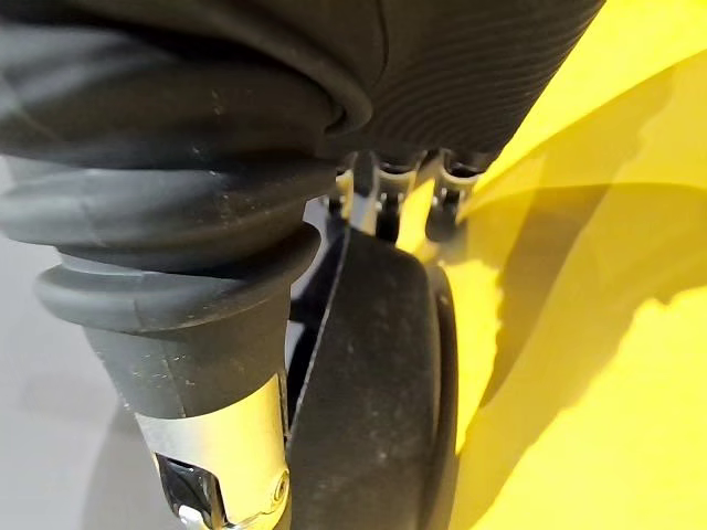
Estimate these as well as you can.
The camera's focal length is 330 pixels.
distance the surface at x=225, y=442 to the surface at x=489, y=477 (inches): 5.9
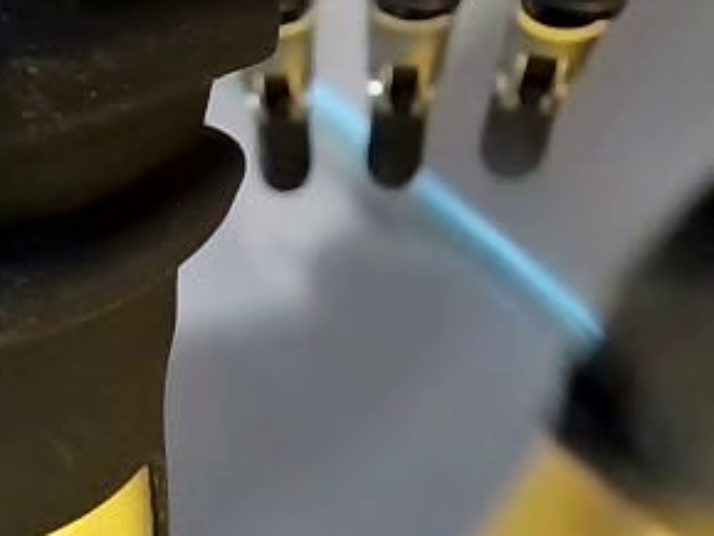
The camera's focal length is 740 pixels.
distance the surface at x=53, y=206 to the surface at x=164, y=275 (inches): 0.5
